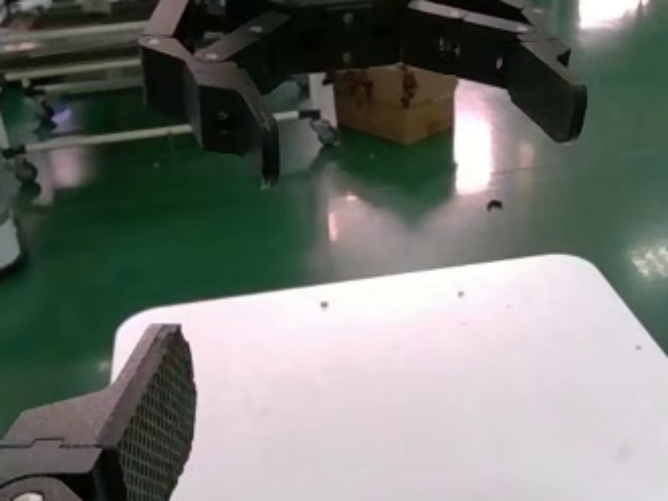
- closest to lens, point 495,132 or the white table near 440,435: the white table near 440,435
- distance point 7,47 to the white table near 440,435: 328 cm
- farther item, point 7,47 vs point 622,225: point 7,47
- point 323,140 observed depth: 343 cm
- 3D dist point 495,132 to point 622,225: 84 cm
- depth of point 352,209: 294 cm
